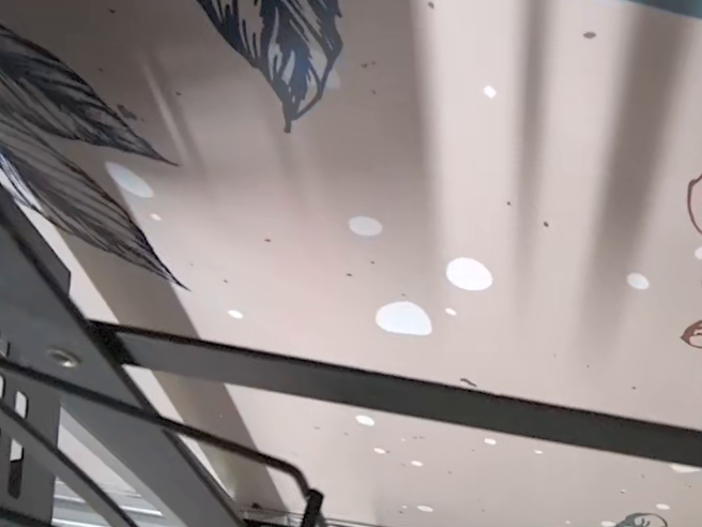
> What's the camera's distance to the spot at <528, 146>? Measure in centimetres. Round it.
28 cm
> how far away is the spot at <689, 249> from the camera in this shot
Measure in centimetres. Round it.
28 cm
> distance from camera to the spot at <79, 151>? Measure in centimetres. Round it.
38 cm
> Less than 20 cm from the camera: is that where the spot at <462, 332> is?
no
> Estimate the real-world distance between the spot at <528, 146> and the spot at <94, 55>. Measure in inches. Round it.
7 in
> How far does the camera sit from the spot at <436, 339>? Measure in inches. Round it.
16 in
